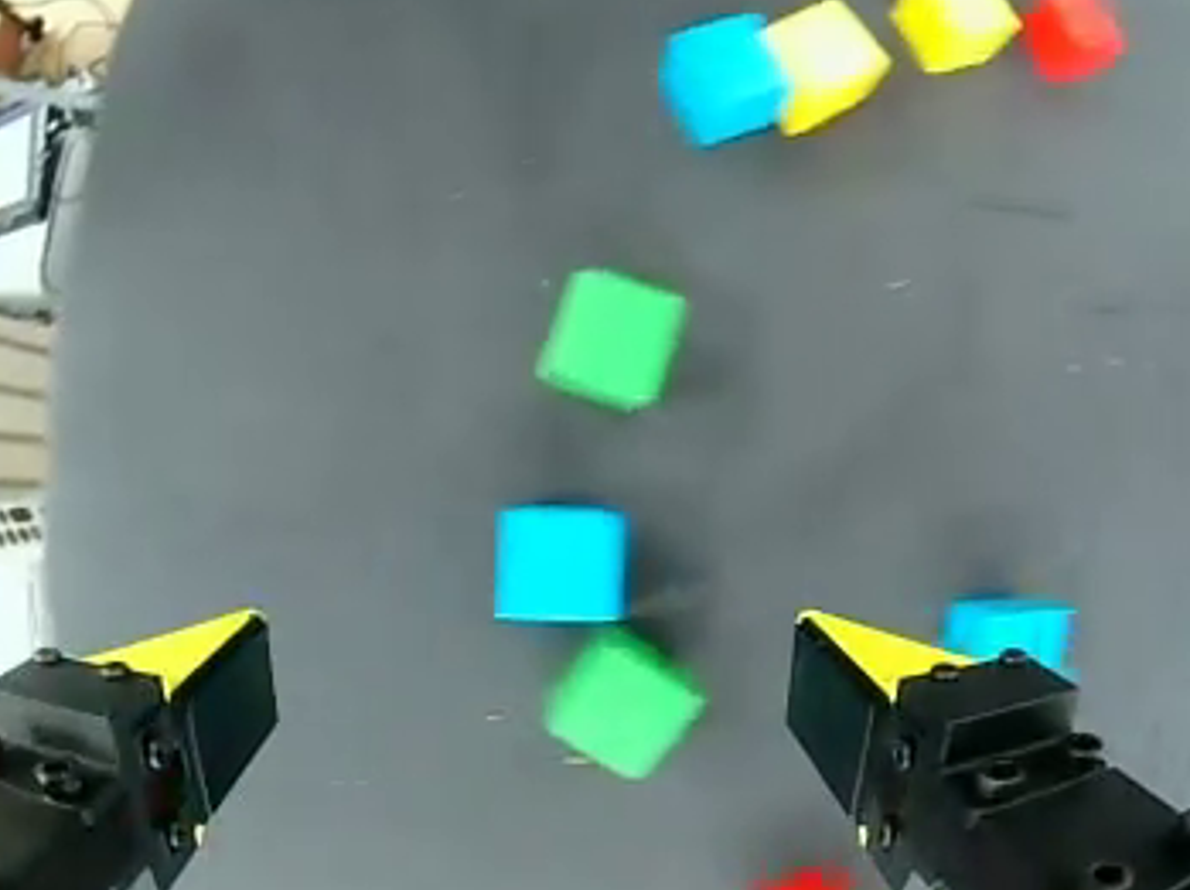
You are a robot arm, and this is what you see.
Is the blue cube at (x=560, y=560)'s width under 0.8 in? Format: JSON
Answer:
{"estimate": false}
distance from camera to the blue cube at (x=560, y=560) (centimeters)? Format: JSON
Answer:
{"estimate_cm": 18.2}
